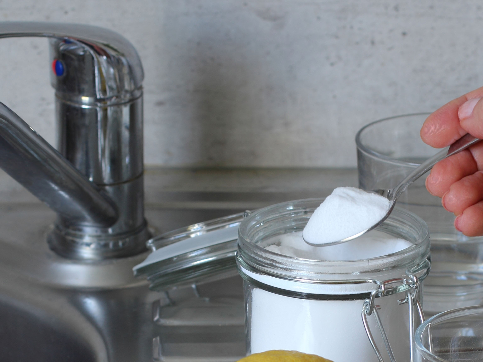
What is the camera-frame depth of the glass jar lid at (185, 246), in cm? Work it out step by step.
Edges: (134, 274), (250, 211)
Physical size across the line of sight ≈ 7.2 cm
Apparent size = √((250 - 134)² + (274 - 211)²) = 132 px
Focal length ≈ 2180 px
Distance from the camera = focal length × physical size / apparent size = 2180 × 7.2 / 132 = 118.9 cm
